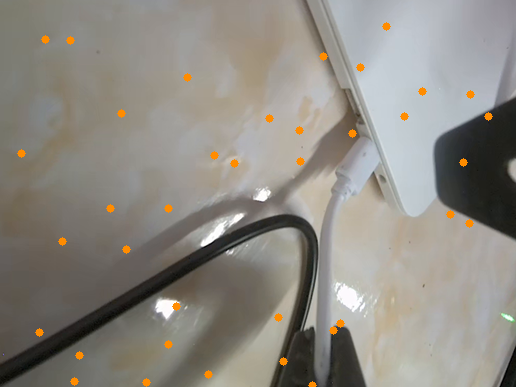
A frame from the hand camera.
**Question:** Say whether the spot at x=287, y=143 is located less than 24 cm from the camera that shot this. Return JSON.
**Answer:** {"answer": true}

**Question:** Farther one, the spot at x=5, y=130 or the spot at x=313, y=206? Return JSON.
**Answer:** {"answer": "spot at x=313, y=206"}

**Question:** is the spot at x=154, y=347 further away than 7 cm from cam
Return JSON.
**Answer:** {"answer": true}

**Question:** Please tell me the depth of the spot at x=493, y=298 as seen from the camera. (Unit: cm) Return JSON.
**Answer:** {"answer_cm": 20.5}

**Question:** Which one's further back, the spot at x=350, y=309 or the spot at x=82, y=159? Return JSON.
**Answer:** {"answer": "spot at x=350, y=309"}

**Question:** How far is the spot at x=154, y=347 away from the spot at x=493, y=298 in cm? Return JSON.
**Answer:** {"answer_cm": 20.7}

